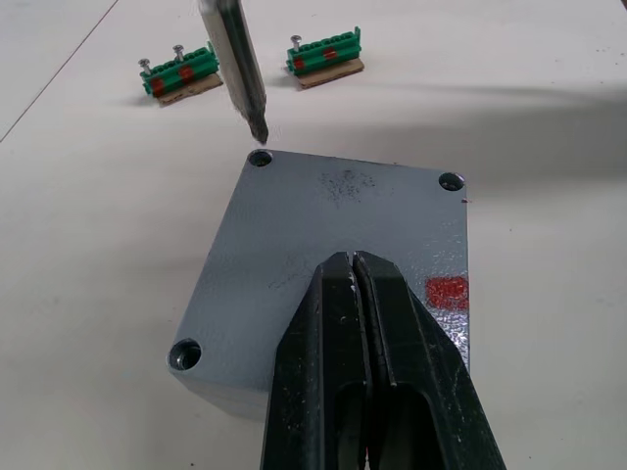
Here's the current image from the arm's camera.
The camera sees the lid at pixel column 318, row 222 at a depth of 0.112 m.
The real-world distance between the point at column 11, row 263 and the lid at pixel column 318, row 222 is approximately 0.162 m.
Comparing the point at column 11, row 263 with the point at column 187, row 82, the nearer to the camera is the point at column 11, row 263.
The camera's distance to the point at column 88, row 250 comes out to 0.183 m.
